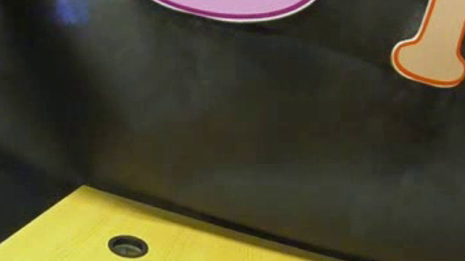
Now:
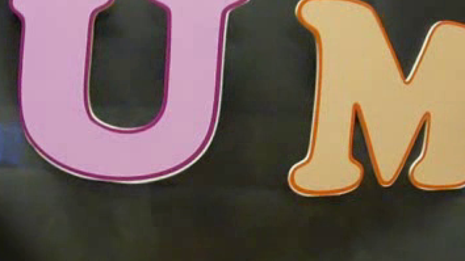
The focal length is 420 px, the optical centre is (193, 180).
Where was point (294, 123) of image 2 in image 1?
[408, 3]
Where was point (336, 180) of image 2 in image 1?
[439, 70]
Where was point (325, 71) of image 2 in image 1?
out of view
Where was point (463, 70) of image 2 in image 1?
out of view
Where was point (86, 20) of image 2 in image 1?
out of view
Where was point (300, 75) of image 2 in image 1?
out of view
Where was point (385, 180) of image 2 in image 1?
out of view
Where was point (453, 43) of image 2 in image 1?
out of view
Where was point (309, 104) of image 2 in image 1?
out of view
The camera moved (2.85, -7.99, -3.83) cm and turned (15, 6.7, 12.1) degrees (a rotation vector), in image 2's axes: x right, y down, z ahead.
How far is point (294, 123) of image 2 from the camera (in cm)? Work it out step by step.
Match in image 1: (408, 3)
Lens distortion: too large to triangulate
Depth by eye ≈ 52.1 cm
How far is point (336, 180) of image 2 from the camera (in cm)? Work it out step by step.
Match in image 1: (439, 70)
Lens distortion: too large to triangulate
Depth by eye ≈ 53.5 cm
